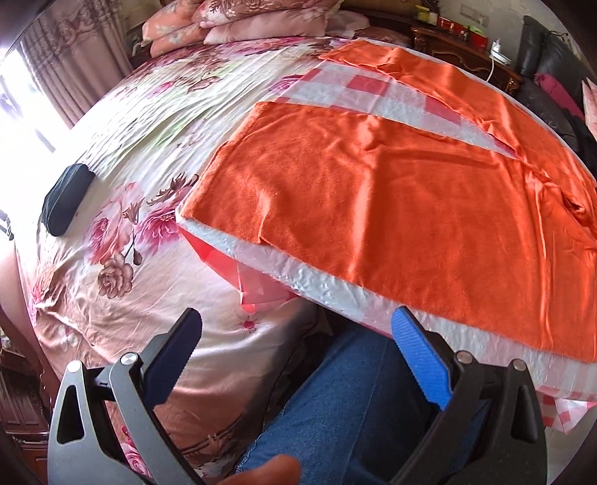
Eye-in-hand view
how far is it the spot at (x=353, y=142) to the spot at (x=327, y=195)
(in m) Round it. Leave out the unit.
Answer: 0.07
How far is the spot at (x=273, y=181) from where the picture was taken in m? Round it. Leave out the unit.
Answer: 0.20
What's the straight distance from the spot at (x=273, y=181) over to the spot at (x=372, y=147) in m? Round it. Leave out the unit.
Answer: 0.10
